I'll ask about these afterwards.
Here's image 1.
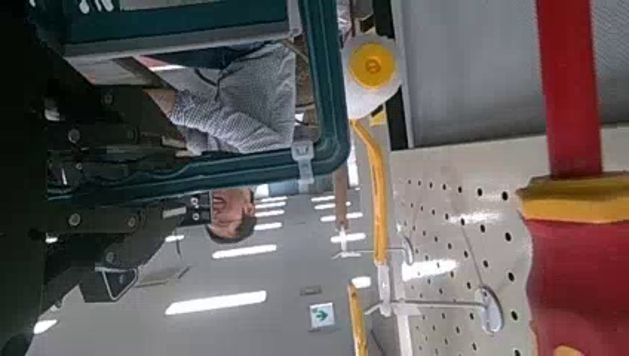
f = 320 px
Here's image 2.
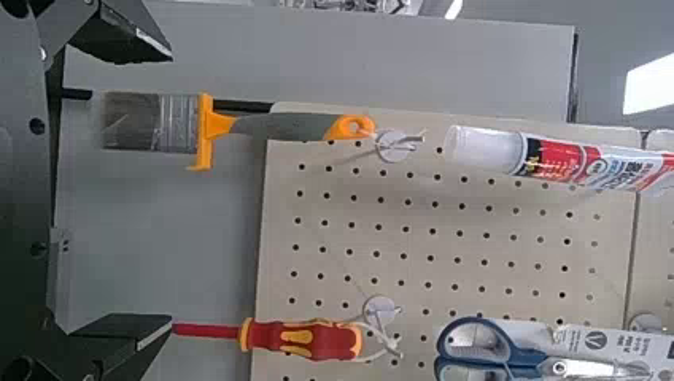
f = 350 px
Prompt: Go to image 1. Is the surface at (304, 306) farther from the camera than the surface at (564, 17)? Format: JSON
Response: {"result": true}

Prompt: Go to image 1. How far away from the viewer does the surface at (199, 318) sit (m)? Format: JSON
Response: {"result_m": 3.3}

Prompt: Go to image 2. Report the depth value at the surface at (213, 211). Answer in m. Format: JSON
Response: {"result_m": 0.4}

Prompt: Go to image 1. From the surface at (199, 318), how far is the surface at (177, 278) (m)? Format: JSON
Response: {"result_m": 0.6}

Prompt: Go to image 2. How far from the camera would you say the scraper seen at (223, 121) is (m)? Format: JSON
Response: {"result_m": 0.3}

